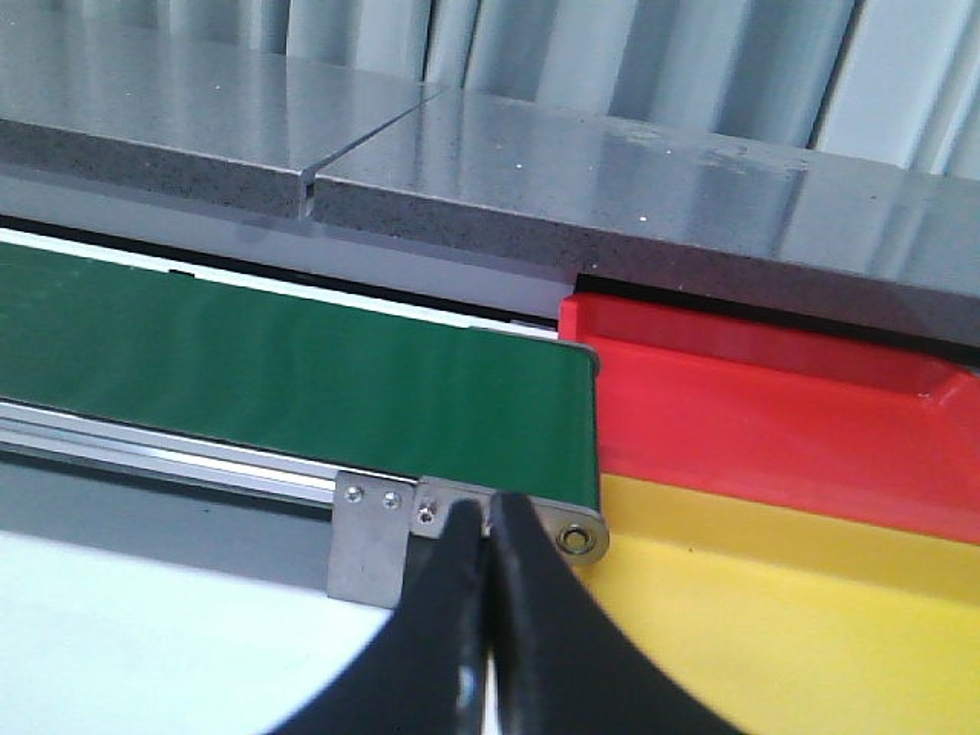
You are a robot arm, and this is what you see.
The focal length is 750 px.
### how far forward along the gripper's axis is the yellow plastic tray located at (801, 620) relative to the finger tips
19.9 cm

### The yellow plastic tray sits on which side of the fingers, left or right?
right

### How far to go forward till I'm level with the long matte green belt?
24.9 cm

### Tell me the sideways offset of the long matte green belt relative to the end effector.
19.1 cm to the left

